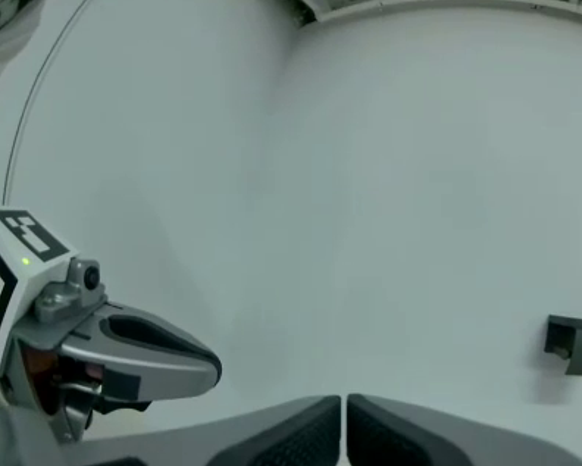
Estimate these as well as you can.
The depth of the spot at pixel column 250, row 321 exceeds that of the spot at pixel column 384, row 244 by 8.0 inches.
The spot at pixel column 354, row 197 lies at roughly 27.4 inches from the camera.
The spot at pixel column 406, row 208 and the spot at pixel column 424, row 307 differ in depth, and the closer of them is the spot at pixel column 424, row 307.
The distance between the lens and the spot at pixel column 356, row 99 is 32.0 inches.
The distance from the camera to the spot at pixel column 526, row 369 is 11.0 inches.
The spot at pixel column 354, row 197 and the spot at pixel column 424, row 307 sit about 15.6 inches from each other.
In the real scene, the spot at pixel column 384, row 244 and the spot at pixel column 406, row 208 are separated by 5.0 inches, point to point.
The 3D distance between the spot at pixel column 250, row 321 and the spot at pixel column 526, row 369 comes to 35.4 inches.
